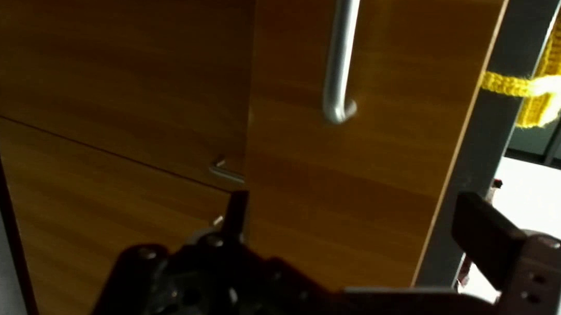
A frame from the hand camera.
Is it more than 10 inches from the camera to the drawer handle seen at 340,57? no
What's the z-distance of the spot at 241,52 from the camera? Use inches. A rough figure will do. Tell me briefly. Looks like 17 inches.
Tell me: the spot at 261,118 or the spot at 348,2, which is nearer the camera? Tell me briefly. The spot at 348,2, it seems.
